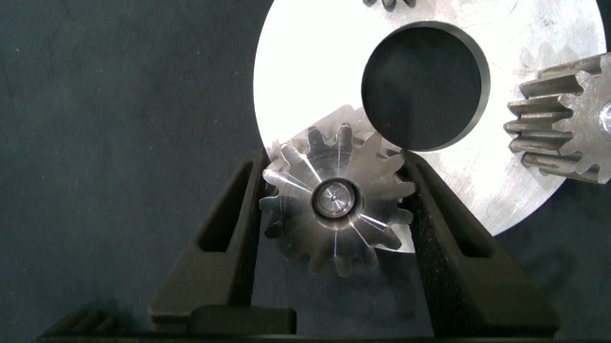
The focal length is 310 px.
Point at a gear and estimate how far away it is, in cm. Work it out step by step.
Pixel: (338, 214)
Opposite edges: (330, 258), (345, 124)
Size in pixels = √((345 - 330)² + (258 - 124)²) = 135 px
True size ≈ 4.3 cm
Depth = focal length · true size / size in pixels = 310 · 4.3 / 135 = 9.9 cm
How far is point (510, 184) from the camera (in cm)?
12.5
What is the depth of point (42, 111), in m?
0.14
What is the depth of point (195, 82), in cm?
13.6
